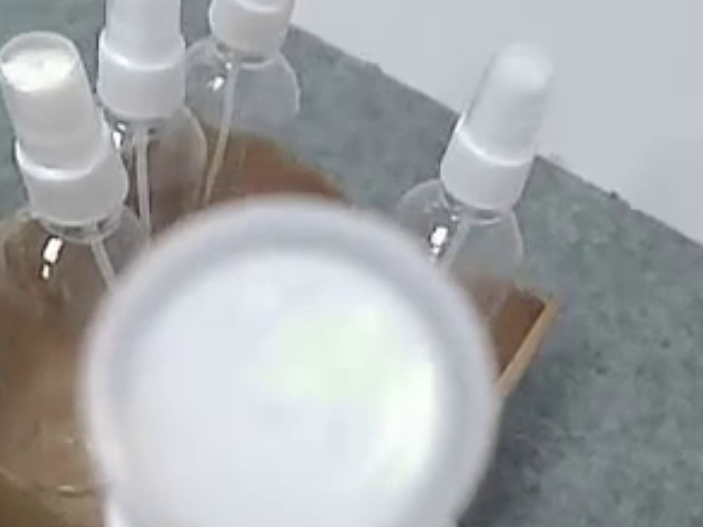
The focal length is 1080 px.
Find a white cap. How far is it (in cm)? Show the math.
Location: (68, 160)
Opposite edges: (31, 32), (87, 221)
Span in the image = √((87 - 31)² + (221 - 32)²) = 197 px
Actual span ≈ 4.4 cm
Depth = focal length × actual span / span in the image = 1080 × 4.4 / 197 = 24.1 cm
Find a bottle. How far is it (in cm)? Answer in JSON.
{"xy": [287, 388], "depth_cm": 7.0}
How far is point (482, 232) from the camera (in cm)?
30.0
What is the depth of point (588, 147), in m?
0.48
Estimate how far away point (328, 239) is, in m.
0.07
